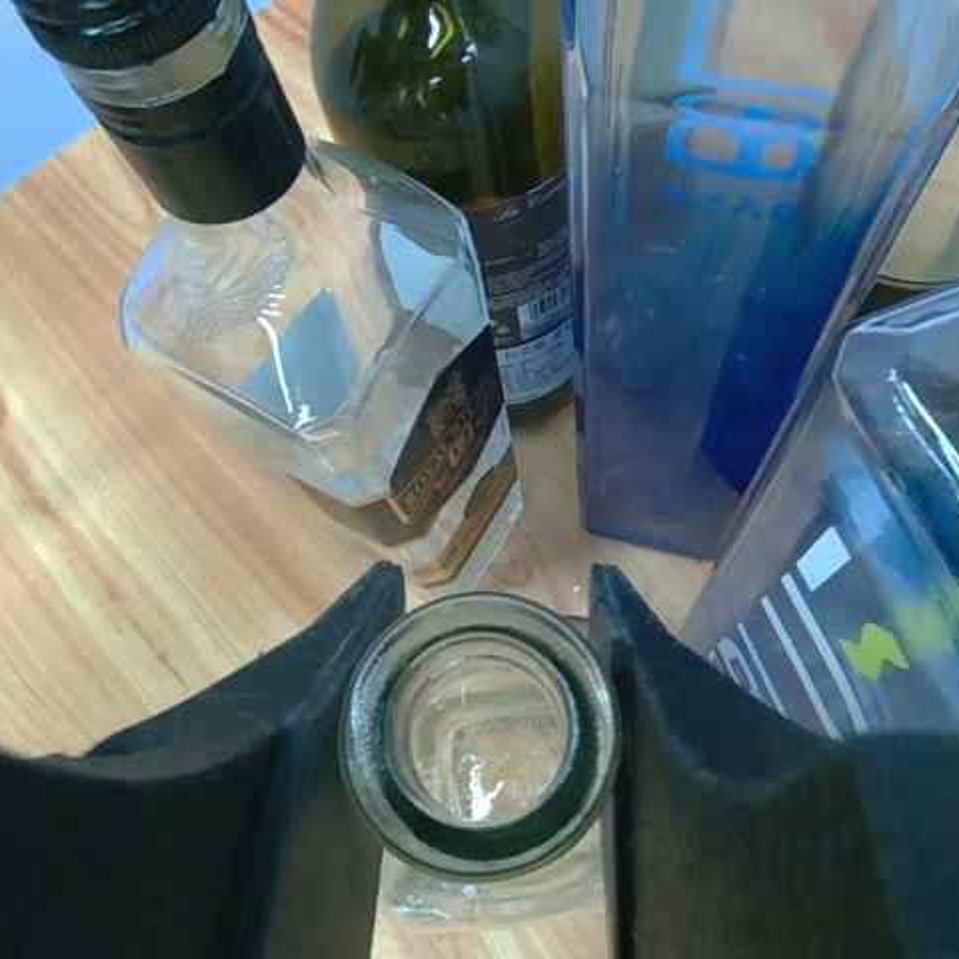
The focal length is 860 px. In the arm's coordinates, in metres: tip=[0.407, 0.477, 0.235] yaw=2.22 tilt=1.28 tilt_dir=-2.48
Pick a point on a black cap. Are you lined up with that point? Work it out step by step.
Black cap: at (226, 148)
Spot straight below the gripper: (544, 734)
Gap right in the picture ≈ -0.041 m
Gap up in the picture ≈ 0.061 m
Picture right, in the arm's axes = (cos(yaw), sin(yaw)) = (cos(2.22), sin(2.22)) = (-0.605, 0.797)
Picture up, in the arm's axes = (-sin(yaw), cos(yaw)) = (-0.797, -0.605)
Move = gap right × picture right + gap up × picture up = -0.041 × (-0.605, 0.797) + 0.061 × (-0.797, -0.605) = (-0.024, -0.070) m
Goal = tip + move = (0.407, 0.477) + (-0.024, -0.070) = (0.383, 0.407) m
Distance to move = √((-0.024)² + (-0.070)²) = 0.074 m
Lined up (within 0.02 m)? 0.074 ≥ 0.02, so no
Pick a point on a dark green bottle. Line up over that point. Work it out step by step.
Dark green bottle: at (464, 98)
Spot straight below the gripper: (544, 734)
Gap right in the picture ≈ -0.012 m
Gap up in the picture ≈ 0.128 m
Picture right, in the arm's axes = (cos(yaw), sin(yaw)) = (cos(2.22), sin(2.22)) = (-0.605, 0.797)
Picture up, in the arm's axes = (-sin(yaw), cos(yaw)) = (-0.797, -0.605)
Move = gap right × picture right + gap up × picture up = -0.012 × (-0.605, 0.797) + 0.128 × (-0.797, -0.605) = (-0.095, -0.087) m
Goal = tip + move = (0.407, 0.477) + (-0.095, -0.087) = (0.312, 0.390) m
Distance to move = √((-0.095)² + (-0.087)²) = 0.129 m
Already lined up (within 0.02 m)? 0.129 ≥ 0.02, so no
